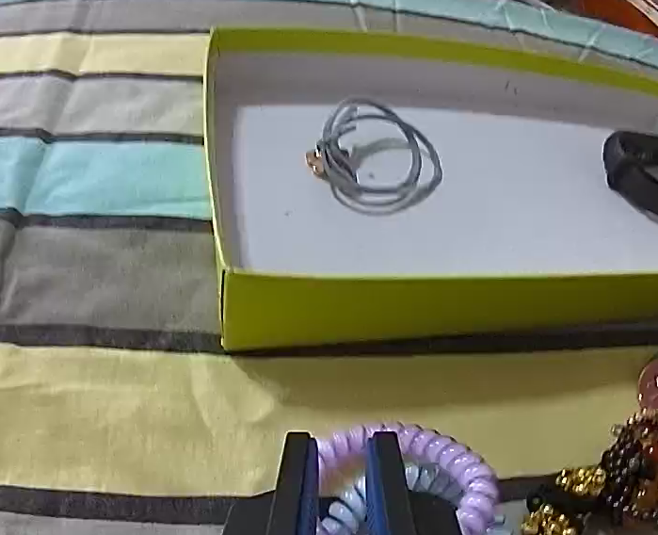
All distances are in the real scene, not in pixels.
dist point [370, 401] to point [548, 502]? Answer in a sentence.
The distance from point [370, 401] to point [548, 502] is 0.061 metres.
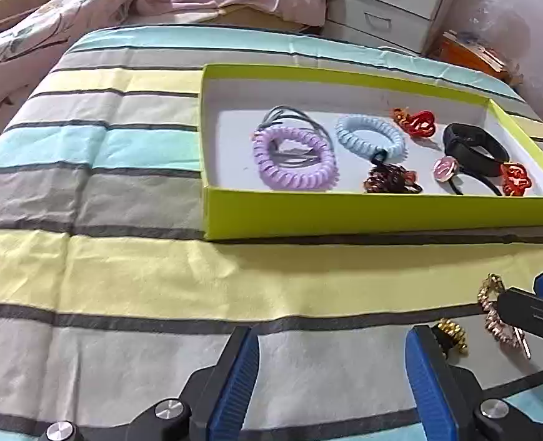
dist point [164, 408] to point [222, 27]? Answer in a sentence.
The distance from point [164, 408] to point [222, 27] is 0.425 metres.
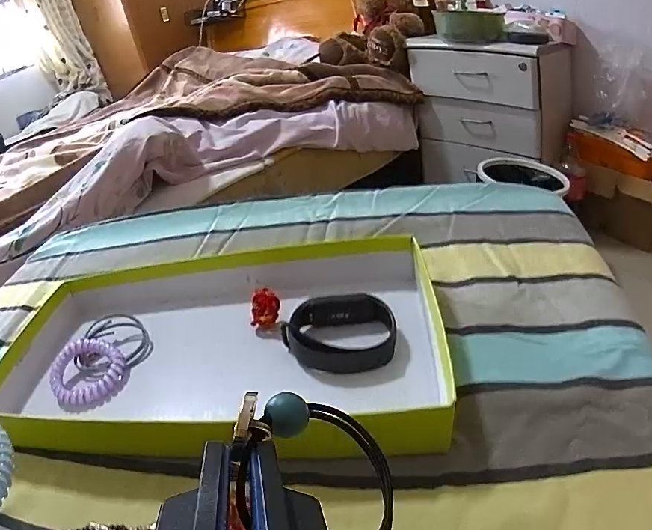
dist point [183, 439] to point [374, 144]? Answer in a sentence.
The distance from point [183, 439] to point [374, 144] is 1.132 metres.
